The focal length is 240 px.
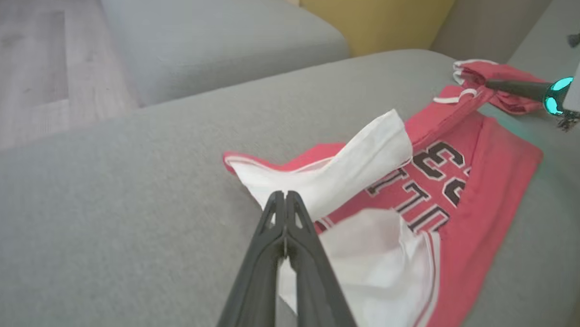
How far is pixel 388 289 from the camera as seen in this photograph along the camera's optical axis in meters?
0.17

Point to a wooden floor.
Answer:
[20, 66]

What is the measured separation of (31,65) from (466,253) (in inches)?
66.39

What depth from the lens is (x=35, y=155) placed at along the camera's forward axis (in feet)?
0.77

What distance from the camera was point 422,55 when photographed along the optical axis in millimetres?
580

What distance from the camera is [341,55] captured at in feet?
2.33

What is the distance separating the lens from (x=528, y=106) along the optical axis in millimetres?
400

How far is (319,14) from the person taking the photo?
83.2cm

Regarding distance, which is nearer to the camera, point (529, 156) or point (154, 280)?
point (154, 280)

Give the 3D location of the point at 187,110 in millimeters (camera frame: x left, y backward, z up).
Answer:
(137, -312, 70)

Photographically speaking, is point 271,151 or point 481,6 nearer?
point 271,151

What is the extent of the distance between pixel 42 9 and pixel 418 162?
2.49 metres

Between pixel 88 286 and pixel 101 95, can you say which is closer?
pixel 88 286

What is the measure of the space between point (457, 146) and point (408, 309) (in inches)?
9.34

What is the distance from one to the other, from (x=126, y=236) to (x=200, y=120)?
16.1 cm

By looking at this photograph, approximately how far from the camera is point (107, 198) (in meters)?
0.20

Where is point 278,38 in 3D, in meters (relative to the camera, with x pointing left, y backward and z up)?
(0.030, -0.593, 0.309)

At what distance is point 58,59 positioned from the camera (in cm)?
107.7
